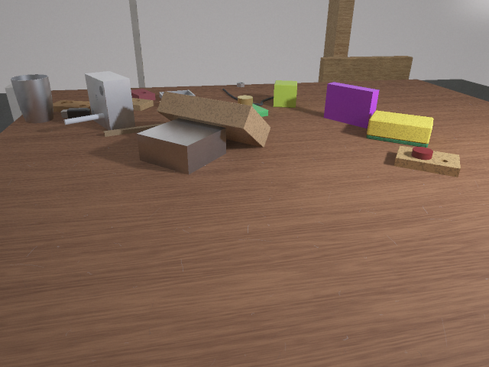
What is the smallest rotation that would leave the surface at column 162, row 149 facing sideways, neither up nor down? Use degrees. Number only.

0

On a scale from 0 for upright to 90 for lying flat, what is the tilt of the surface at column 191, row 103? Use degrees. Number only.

38

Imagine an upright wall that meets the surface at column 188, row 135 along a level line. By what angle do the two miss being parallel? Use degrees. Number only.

90

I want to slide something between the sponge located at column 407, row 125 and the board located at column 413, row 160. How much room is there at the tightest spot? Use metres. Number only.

0.047

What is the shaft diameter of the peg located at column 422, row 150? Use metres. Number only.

0.027

